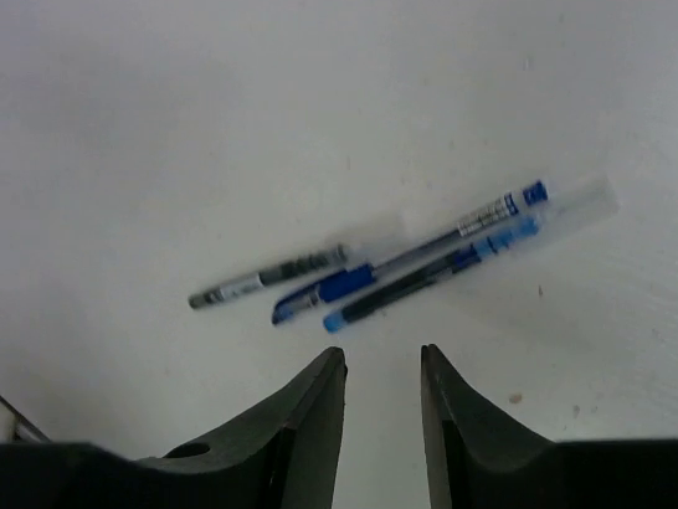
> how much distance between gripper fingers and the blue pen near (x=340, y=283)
About 0.09 m.
